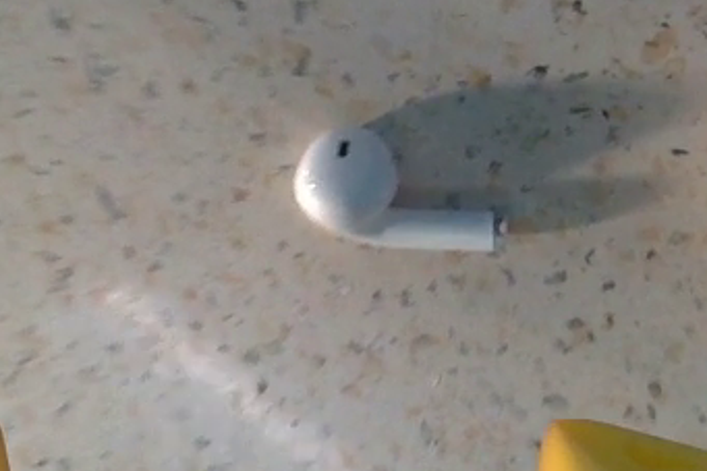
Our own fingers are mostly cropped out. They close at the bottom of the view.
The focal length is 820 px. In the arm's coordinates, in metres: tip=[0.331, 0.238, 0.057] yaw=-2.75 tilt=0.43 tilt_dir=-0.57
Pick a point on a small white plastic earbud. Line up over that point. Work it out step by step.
Small white plastic earbud: at (347, 179)
Where the gripper would land: (341, 335)
Error right in the picture ≈ 0.003 m
Error up in the picture ≈ 0.028 m
Picture right, in the arm's axes = (cos(yaw), sin(yaw)) = (cos(-2.75), sin(-2.75)) = (-0.924, -0.382)
Picture up, in the arm's axes = (-sin(yaw), cos(yaw)) = (0.382, -0.924)
Move = error right × picture right + error up × picture up = 0.003 × (-0.924, -0.382) + 0.028 × (0.382, -0.924) = (0.008, -0.027) m
Target = tip + move = (0.331, 0.238) + (0.008, -0.027) = (0.339, 0.211) m
Length of the move = √(0.008² + (-0.027)²) = 0.028 m
Lined up before moving (within 0.02 m)? 0.028 ≥ 0.02, so no
